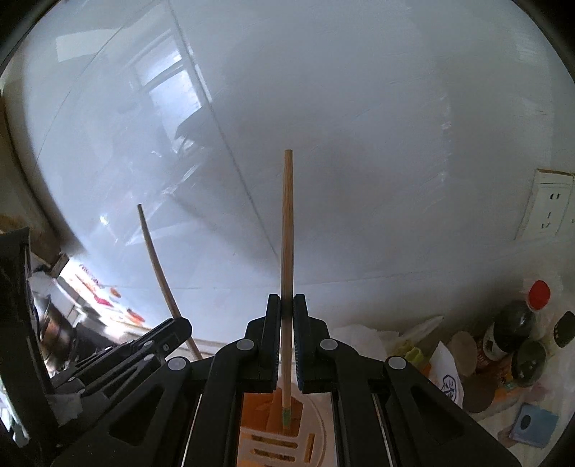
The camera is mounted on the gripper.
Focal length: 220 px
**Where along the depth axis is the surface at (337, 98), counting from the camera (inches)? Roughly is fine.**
approx. 5in

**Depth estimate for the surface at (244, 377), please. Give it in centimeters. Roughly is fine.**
approx. 6cm

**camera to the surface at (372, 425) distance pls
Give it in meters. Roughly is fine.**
approx. 0.04m

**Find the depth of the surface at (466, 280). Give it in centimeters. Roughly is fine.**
approx. 20cm

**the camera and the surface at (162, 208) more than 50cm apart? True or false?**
false

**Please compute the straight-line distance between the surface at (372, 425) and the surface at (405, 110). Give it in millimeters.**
approx. 177mm

